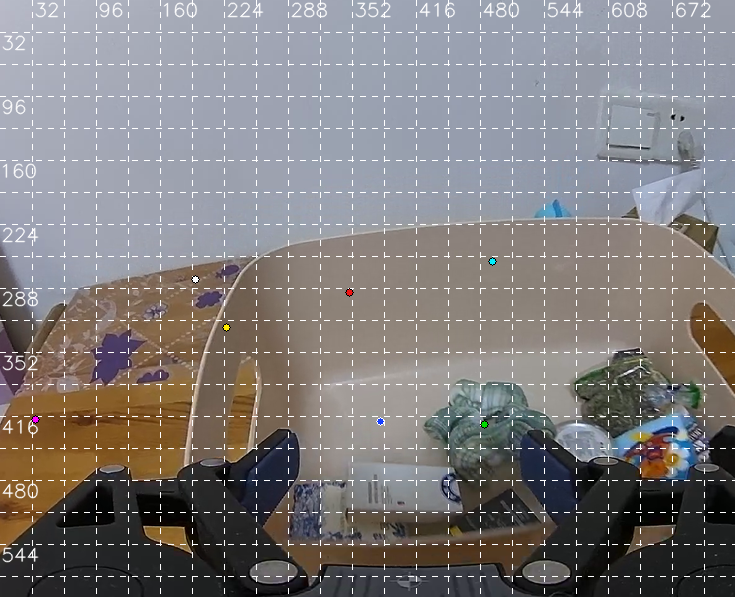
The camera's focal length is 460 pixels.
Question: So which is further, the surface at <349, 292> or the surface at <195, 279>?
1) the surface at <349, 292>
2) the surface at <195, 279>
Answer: 2)

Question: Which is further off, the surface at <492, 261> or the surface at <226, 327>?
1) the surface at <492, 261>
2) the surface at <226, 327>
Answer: 1)

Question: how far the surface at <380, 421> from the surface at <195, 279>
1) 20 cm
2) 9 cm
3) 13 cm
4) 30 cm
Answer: 4)

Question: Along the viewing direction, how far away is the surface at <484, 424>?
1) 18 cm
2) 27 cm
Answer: 2)

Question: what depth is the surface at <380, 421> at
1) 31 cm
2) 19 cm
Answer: 1)

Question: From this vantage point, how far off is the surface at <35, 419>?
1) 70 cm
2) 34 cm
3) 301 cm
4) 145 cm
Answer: 2)

